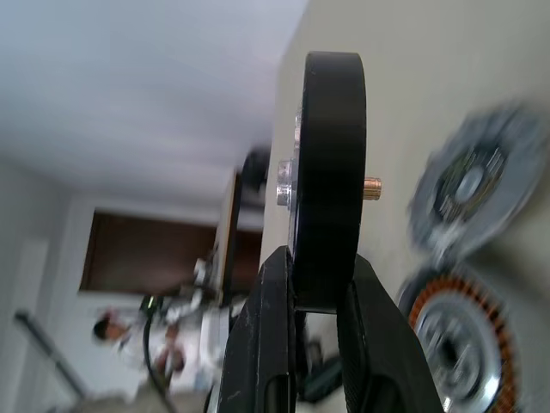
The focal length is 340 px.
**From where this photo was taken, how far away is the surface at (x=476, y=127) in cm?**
17.9 cm

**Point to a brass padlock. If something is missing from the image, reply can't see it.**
can't see it

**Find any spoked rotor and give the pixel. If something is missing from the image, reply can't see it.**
(x=327, y=171)

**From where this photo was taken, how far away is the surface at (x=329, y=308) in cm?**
7.9 cm

